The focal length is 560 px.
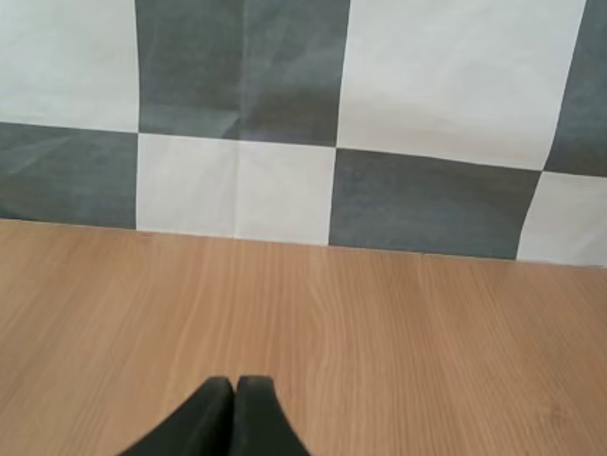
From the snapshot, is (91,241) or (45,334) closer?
(45,334)

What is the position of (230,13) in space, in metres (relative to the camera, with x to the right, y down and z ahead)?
(-0.053, -0.154, 0.405)

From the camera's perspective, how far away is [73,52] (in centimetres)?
41.7

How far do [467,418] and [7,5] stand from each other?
16.50 inches

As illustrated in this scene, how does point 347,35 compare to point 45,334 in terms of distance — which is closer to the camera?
point 45,334

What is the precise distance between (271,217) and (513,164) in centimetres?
19.0

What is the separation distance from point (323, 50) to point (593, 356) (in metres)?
0.279

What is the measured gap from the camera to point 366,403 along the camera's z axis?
0.307m

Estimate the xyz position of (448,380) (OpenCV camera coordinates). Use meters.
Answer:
(0.086, 0.091, 0.329)

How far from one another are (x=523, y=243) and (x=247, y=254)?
0.221 m

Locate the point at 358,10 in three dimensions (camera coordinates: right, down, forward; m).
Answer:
(0.038, -0.153, 0.395)

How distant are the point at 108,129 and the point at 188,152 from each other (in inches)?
2.53

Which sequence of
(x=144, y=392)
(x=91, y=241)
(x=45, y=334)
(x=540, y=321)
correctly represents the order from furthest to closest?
1. (x=91, y=241)
2. (x=540, y=321)
3. (x=45, y=334)
4. (x=144, y=392)

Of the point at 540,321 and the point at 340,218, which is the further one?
the point at 340,218

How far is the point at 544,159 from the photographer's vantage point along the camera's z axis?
417 millimetres

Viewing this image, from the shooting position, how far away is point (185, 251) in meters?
0.427

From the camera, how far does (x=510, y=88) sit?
0.400 m

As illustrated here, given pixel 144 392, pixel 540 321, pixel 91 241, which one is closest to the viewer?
pixel 144 392

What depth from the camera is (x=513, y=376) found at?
336 millimetres

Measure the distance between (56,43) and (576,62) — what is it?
0.374 m

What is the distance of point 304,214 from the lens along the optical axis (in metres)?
0.451

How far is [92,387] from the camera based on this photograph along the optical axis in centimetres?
29.9

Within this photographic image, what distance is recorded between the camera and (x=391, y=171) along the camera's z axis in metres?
0.435
